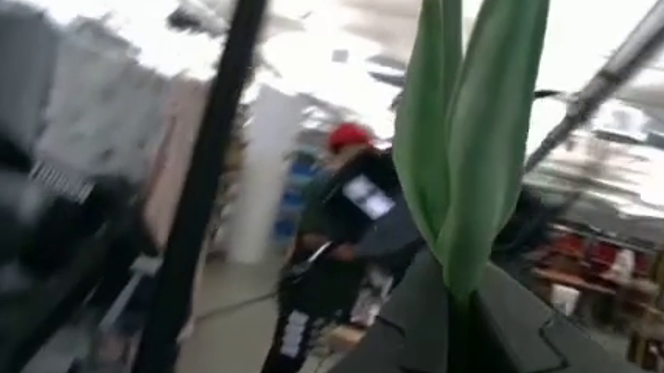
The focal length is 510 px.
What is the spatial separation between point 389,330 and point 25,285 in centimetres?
292.9

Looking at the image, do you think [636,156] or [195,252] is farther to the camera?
[636,156]

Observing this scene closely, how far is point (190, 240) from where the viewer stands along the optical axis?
0.624 metres

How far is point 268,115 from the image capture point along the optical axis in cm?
520.2

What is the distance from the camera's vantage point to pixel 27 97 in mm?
2489

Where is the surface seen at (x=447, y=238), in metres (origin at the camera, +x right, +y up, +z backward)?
(0.023, -0.010, -0.097)

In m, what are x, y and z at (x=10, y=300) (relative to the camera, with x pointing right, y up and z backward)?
(-1.462, -0.526, -2.479)

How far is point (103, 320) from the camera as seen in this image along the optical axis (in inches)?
97.90

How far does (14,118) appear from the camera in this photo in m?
2.456

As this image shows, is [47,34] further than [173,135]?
No

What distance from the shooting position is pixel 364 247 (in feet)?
1.053

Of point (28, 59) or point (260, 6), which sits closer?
point (260, 6)

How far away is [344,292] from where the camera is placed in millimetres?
2042

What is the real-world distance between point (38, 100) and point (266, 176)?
9.160ft

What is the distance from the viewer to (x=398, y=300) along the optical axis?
79 mm

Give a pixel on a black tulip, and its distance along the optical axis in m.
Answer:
[473,135], 0.096 m

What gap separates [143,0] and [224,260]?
2.883 meters

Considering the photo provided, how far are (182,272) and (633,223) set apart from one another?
5.219 m
